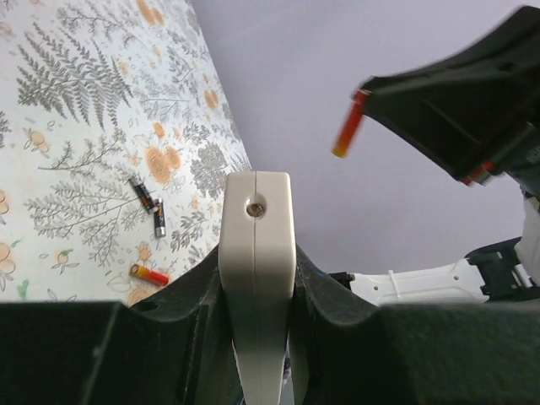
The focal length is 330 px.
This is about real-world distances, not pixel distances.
Query: Quick check: how far is pixel (175, 212) from pixel (115, 164)? No need to be exact.
Result: ~10 centimeters.
Query: How far is pixel (372, 28) from me, looking through this camera? No need to be exact.
Result: ~69 centimeters.
Query: Which has more distance from the camera: pixel (305, 24) or pixel (517, 169)?
Result: Pixel (305, 24).
Query: Now find how far pixel (517, 169) is from pixel (420, 193). No need to be exact.
Result: ~52 centimeters.
